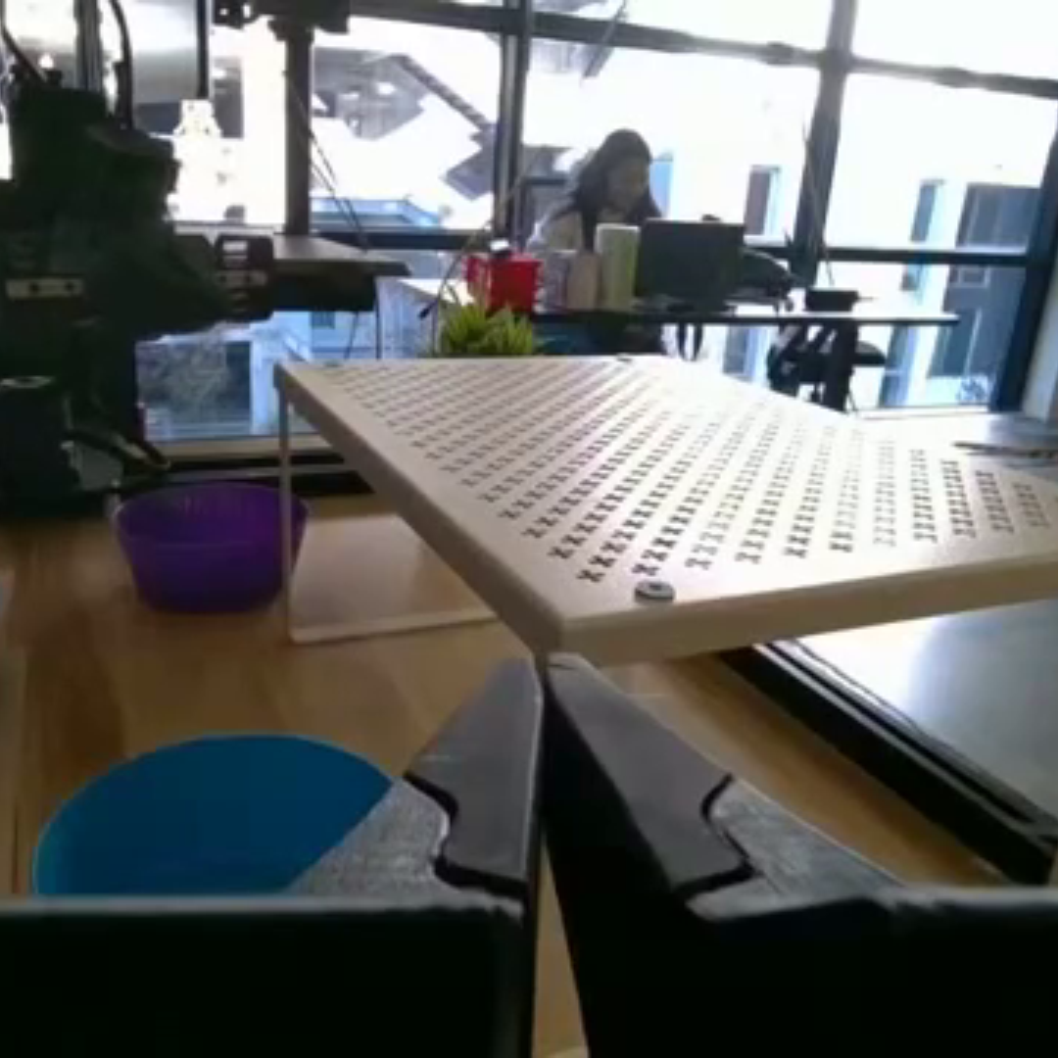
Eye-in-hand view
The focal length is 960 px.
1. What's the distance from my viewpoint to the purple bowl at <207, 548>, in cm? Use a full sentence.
The purple bowl at <207, 548> has a depth from the camera of 53.3 cm.
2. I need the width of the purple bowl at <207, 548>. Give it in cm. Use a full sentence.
Measured across, the purple bowl at <207, 548> comes to 9.1 cm.
